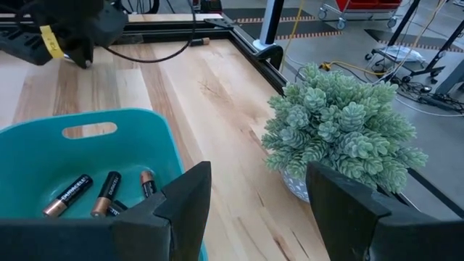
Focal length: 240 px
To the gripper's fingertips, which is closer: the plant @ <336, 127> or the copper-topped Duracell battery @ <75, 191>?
The plant
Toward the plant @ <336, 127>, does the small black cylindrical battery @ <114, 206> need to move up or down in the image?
Up
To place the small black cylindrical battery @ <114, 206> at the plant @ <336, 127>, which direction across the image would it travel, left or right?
Right
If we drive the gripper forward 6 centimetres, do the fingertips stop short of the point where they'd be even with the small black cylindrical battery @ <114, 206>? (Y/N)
Y
